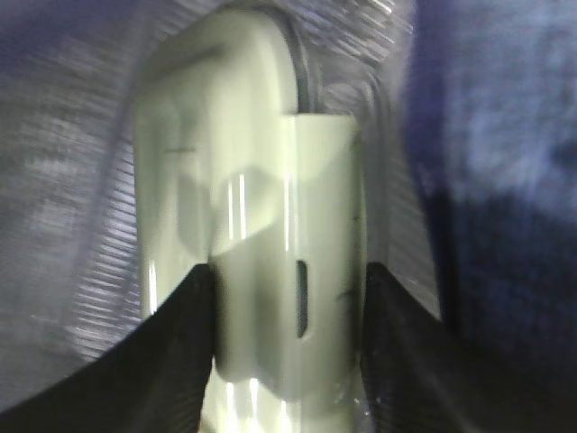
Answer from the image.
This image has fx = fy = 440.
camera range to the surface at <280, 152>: 9.3cm
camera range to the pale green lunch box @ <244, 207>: 10.1cm
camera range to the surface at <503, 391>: 6.5cm
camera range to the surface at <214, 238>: 10.8cm
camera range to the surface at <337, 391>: 10.0cm
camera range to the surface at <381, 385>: 9.4cm
